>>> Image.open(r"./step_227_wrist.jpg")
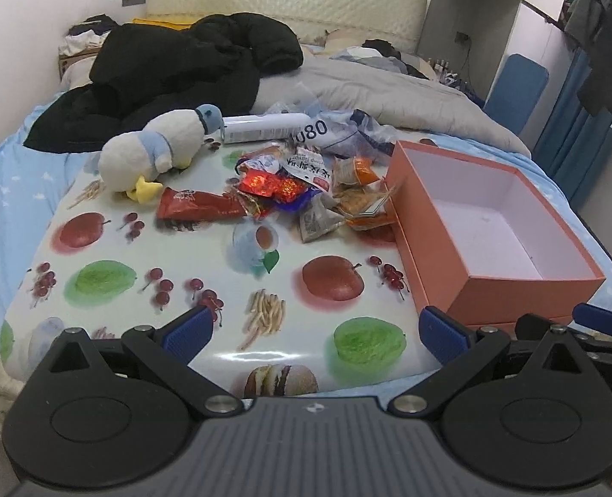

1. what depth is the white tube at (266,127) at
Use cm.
The white tube at (266,127) is at a depth of 67.3 centimetres.
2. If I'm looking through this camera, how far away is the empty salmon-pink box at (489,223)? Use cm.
The depth of the empty salmon-pink box at (489,223) is 60.8 centimetres.
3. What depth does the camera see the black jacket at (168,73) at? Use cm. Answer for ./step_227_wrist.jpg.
The camera's distance to the black jacket at (168,73) comes out to 64.0 centimetres.
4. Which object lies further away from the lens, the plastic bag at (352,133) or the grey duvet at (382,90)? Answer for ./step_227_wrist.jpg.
Of the pair the plastic bag at (352,133) and the grey duvet at (382,90), the one farther out is the grey duvet.
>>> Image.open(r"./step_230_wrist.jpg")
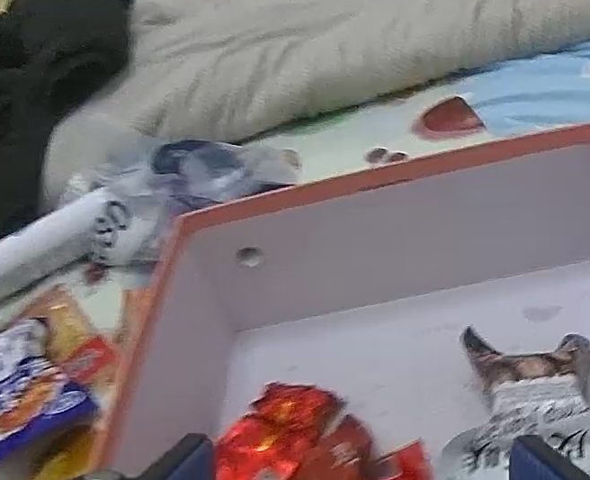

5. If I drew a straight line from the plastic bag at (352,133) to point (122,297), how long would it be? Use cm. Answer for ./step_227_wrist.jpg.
Point (122,297) lies at a distance from the plastic bag at (352,133) of about 54.5 centimetres.
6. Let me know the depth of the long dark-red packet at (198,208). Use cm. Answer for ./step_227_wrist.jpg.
The picture puts the long dark-red packet at (198,208) at a depth of 48.3 centimetres.
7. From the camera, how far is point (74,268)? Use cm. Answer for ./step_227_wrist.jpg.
Measured from the camera, point (74,268) is 37.4 centimetres away.
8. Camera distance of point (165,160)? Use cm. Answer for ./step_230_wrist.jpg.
From where the picture was taken, point (165,160) is about 61.1 centimetres away.
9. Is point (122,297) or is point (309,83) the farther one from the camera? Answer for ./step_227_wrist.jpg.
From the camera's viewpoint, the farther of point (122,297) and point (309,83) is point (309,83).
